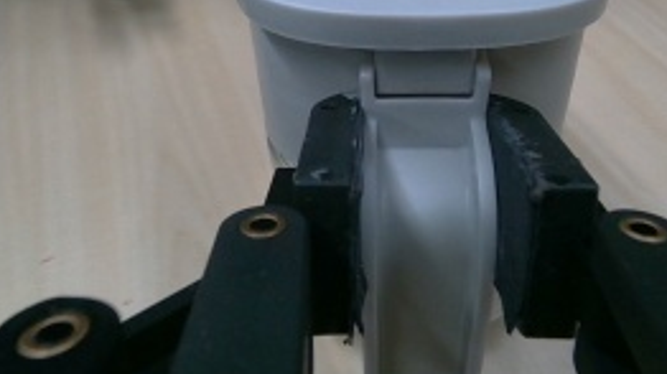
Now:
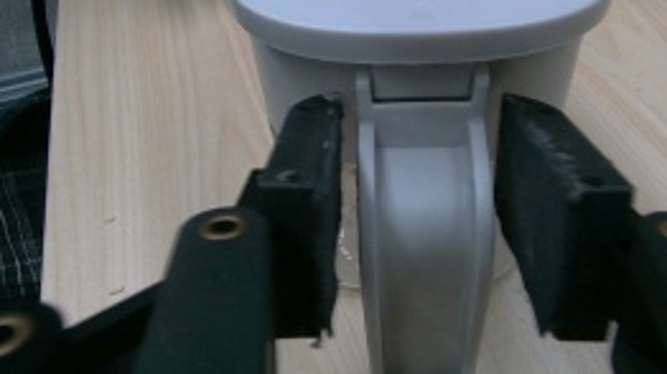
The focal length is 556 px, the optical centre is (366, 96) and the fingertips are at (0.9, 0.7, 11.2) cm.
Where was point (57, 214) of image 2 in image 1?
out of view
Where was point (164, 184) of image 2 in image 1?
[101, 220]
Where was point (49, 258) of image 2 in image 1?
out of view
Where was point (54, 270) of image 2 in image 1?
out of view
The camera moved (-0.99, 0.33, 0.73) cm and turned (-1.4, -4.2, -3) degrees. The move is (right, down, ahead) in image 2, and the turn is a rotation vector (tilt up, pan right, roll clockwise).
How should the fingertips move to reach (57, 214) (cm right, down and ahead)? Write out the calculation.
Same point in image 1: out of view, so can't triangulate
Depth by eye ~ 19.7 cm
Right of the camera = (x - centre x) * depth / focal length = (57 - 366) * 19.7 / 556 = -10.9 cm
Down from the camera = (y - centre y) * depth / focal length = (214 - 96) * 19.7 / 556 = 4.2 cm
From the fingertips = (right, down, depth) - fingertips = (-10.9, 4.2, 19.7) - (0.9, 0.7, 11.2) = (-11.8, 3.5, 8.5) cm
Would closing now pinch that exact spot? no
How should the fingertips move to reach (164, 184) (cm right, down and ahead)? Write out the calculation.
Same point in image 1: (101, 220)
Lens distortion: small
Corrected for the turn = (101, 220) rotated by (1.4, 4.2, 3) degrees = (145, 190)
Shift in x = 145 - 164 = -19 px
Pixels from centre = 145 - 366 = -221 px
Depth = (focal length * move right - pixels from centre * move ahead) / shift = (556 * (-0.99) - (-221) * 0.73) / (-19) = (-550.44 - (-161.33)) / (-19) = -389.11 / (-19) = 20.5 cm
Right of the camera = (x - centre x) * depth / focal length = (164 - 366) * 20.5 / 556 = -7.4 cm
Down from the camera = (y - centre y) * depth / focal length = (184 - 96) * 20.5 / 556 = 3.2 cm
From the fingertips = (right, down, depth) - fingertips = (-7.4, 3.2, 20.5) - (0.9, 0.7, 11.2) = (-8.3, 2.5, 9.3) cm
Would closing now pinch that exact spot? no
